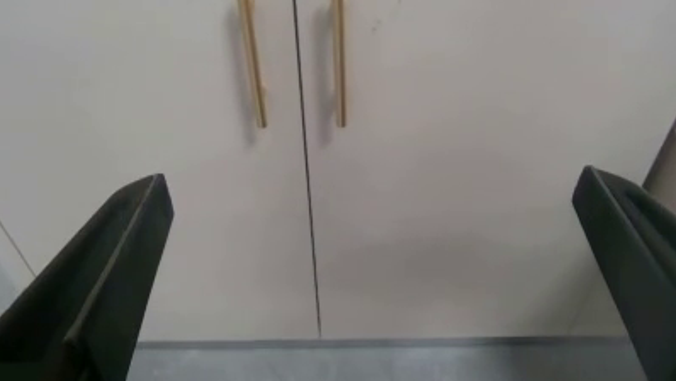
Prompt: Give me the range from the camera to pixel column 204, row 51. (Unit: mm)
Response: 529 mm

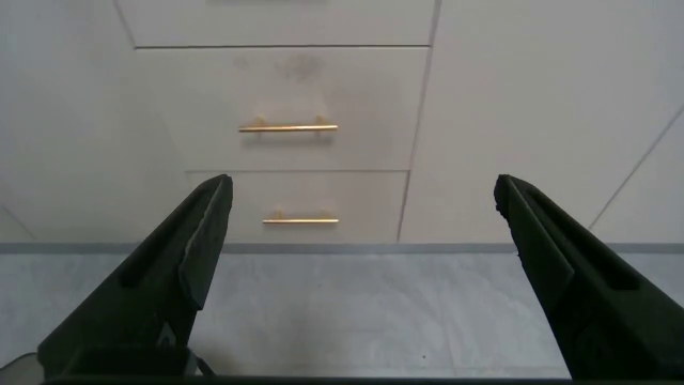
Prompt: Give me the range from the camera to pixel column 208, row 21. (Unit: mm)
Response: 462 mm

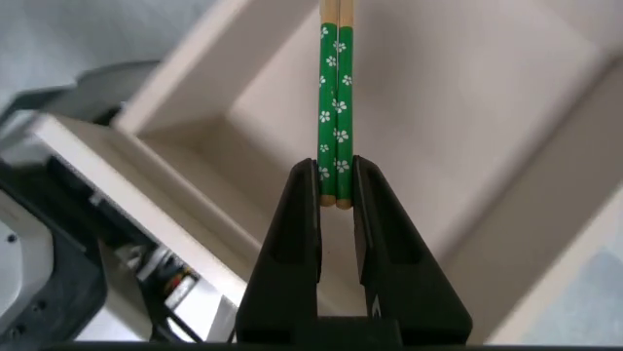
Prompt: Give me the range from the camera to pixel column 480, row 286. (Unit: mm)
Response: 296 mm

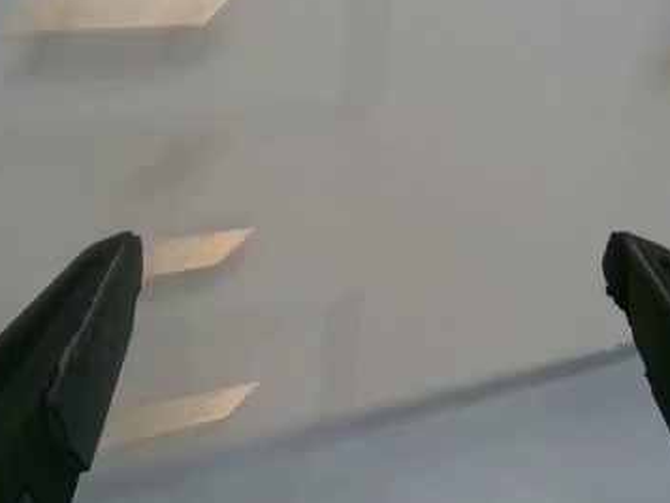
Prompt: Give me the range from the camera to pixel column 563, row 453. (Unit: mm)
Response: 966 mm

